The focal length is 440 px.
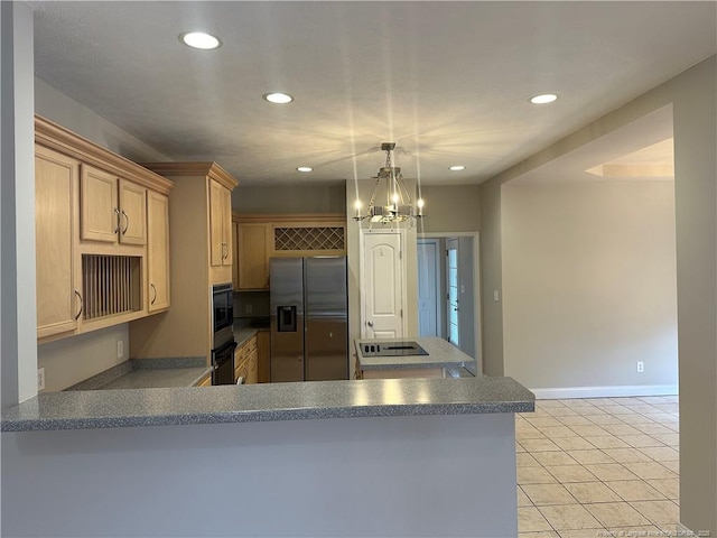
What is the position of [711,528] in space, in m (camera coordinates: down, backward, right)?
(1.25, -2.14, 1.71)

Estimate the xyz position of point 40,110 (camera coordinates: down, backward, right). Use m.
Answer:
(-0.80, -2.25, -1.61)

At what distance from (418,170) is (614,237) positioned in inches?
93.2

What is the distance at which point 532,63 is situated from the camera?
2.13 metres

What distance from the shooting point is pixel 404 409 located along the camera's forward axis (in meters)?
1.50

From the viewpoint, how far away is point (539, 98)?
8.53 feet

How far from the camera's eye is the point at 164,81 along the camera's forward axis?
89.2 inches

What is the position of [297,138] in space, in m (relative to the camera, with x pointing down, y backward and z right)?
(-0.99, -3.35, -0.46)

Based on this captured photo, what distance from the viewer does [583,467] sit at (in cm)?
333

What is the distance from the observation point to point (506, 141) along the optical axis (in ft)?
11.7

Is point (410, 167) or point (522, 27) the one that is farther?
point (410, 167)

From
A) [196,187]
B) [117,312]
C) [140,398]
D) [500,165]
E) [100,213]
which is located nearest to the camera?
[140,398]

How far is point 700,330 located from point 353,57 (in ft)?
7.04

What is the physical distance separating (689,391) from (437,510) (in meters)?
1.58

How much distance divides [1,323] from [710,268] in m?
2.97

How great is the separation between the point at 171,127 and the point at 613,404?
5028 mm

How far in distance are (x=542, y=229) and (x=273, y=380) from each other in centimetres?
346

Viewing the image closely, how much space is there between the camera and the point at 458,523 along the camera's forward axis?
63.9 inches

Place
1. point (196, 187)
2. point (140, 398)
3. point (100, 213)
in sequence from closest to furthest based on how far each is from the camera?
1. point (140, 398)
2. point (100, 213)
3. point (196, 187)

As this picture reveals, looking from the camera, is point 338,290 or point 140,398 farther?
point 338,290

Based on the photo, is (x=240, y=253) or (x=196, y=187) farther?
(x=240, y=253)

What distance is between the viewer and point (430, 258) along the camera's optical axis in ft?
27.4

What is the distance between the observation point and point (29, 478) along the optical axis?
5.01ft
